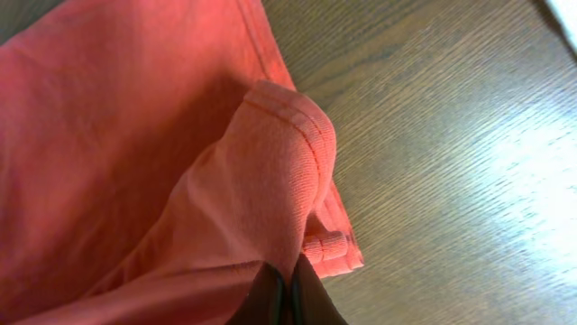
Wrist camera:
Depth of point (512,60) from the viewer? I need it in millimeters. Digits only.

165

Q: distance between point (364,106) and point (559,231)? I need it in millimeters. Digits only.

145

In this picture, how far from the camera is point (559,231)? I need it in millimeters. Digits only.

181

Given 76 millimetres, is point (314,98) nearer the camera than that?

nope

